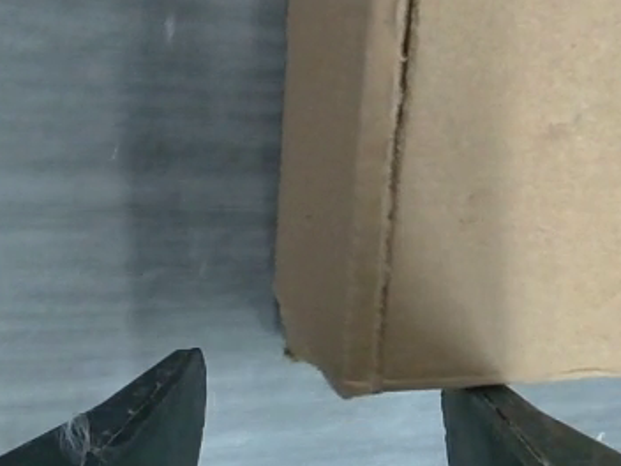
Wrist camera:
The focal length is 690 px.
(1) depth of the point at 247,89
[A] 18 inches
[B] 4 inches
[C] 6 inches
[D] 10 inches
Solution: [C] 6 inches
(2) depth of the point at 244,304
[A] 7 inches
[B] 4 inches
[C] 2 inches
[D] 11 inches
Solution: [A] 7 inches
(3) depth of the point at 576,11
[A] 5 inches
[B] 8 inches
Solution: [A] 5 inches
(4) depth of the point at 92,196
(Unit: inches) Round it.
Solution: 6 inches.
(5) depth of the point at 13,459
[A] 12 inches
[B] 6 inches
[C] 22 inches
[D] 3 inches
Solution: [D] 3 inches
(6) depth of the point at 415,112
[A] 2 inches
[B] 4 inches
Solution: [B] 4 inches
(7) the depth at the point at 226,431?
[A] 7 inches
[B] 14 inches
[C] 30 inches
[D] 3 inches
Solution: [A] 7 inches
